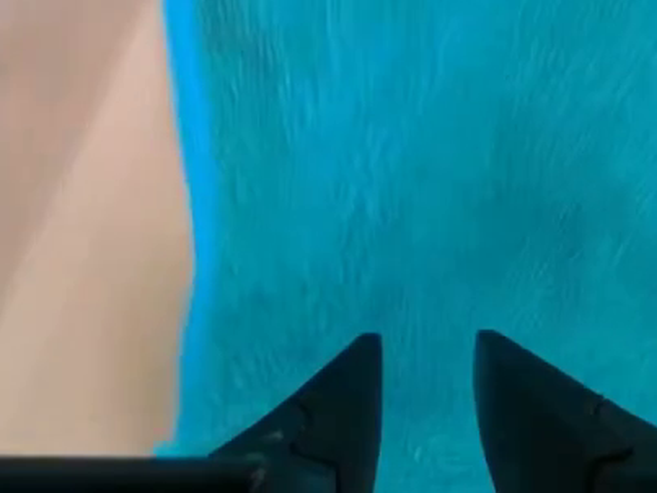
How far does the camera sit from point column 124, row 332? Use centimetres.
14.6

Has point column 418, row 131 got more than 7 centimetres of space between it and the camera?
yep

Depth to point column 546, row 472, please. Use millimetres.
67

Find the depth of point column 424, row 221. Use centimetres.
14.1

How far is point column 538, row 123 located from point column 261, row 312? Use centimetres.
9.1

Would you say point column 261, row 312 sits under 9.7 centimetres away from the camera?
nope

